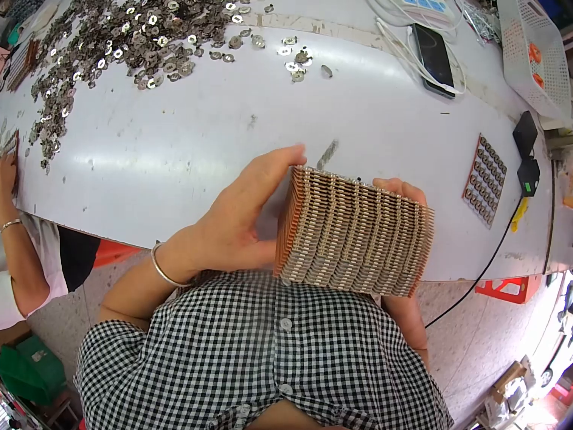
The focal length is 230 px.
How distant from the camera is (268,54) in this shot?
11.35 inches

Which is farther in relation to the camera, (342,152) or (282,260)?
(342,152)

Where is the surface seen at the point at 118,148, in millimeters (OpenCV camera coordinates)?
(-262, -104, 284)

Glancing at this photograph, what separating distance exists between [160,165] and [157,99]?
10.8 cm

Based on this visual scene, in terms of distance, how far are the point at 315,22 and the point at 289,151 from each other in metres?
0.29

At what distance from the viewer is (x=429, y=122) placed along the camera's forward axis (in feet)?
1.00

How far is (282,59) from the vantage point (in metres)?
0.29

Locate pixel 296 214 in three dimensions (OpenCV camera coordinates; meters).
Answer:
(0.007, 0.000, 0.157)

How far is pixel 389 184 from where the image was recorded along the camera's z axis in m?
0.22

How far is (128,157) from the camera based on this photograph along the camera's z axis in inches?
11.25

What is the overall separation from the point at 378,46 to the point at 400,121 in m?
0.14

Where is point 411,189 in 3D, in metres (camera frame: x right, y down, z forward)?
(0.113, -0.022, 0.189)

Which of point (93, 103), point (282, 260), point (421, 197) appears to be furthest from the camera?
point (93, 103)

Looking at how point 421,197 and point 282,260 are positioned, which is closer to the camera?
point 282,260

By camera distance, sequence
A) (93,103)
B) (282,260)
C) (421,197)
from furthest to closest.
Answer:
(93,103)
(421,197)
(282,260)

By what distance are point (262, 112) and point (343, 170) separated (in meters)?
0.14

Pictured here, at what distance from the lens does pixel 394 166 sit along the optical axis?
12.10 inches

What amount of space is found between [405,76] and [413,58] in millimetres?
48

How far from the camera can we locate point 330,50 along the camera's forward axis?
0.961 feet

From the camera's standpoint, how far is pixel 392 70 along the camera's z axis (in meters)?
0.30

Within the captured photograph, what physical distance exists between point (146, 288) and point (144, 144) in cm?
20.6

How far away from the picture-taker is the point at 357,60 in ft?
0.97
